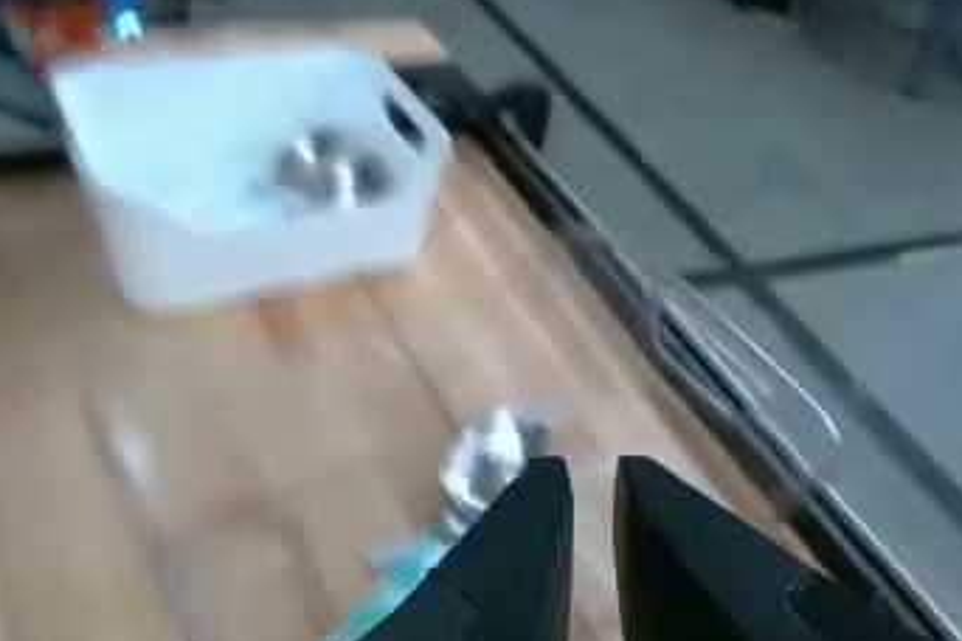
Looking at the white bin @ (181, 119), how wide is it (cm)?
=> 19.5 cm
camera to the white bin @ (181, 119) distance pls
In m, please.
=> 0.563 m
